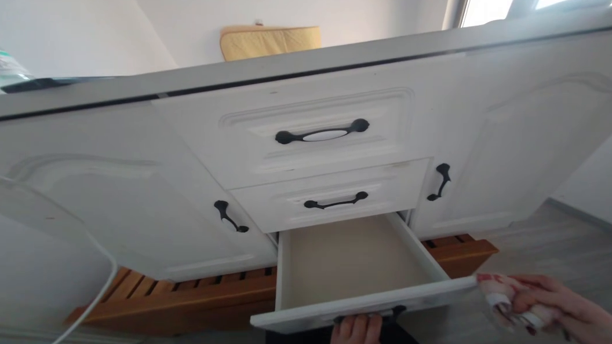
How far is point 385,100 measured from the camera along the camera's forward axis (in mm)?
237

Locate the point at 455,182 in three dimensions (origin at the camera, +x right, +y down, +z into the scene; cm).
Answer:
(35.5, 3.5, 40.3)

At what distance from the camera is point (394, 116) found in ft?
0.84

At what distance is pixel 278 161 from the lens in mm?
297

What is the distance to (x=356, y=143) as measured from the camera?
277mm

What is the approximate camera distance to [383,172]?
347 millimetres

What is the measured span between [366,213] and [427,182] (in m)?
0.17

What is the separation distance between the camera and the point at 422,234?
55.9 cm

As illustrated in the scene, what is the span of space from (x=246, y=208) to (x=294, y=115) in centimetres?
28.0

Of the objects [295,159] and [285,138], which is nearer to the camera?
[285,138]

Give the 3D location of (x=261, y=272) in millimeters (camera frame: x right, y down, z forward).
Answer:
(-157, 474, 655)

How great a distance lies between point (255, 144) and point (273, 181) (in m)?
0.10

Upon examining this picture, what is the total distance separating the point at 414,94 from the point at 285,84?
0.17 metres

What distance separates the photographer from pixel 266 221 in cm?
43.8

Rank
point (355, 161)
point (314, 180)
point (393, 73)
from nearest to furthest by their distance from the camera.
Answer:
point (393, 73), point (355, 161), point (314, 180)

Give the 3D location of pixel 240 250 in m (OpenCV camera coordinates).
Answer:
(-0.177, 0.283, 0.504)

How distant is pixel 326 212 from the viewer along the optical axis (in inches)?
16.71

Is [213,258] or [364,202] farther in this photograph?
[213,258]

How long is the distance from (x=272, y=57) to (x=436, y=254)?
77.5 cm

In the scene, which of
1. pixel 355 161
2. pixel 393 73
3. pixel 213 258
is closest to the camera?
pixel 393 73

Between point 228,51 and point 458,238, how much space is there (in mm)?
2475

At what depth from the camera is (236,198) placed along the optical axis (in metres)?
0.37

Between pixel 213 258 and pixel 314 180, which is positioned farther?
pixel 213 258
